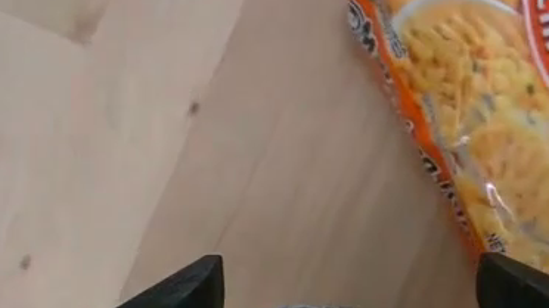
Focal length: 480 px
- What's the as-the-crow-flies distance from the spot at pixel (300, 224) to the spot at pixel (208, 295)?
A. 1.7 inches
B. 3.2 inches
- B.
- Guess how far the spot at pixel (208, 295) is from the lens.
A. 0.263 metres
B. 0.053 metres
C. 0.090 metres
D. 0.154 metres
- C.
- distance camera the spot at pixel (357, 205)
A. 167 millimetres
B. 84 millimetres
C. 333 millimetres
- A.
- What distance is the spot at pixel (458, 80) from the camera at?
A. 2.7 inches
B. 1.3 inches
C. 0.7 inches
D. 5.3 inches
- D.
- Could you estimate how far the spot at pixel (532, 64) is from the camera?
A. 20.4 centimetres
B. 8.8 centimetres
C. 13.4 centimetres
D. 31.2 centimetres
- C.
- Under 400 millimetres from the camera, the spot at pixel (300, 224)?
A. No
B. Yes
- B.
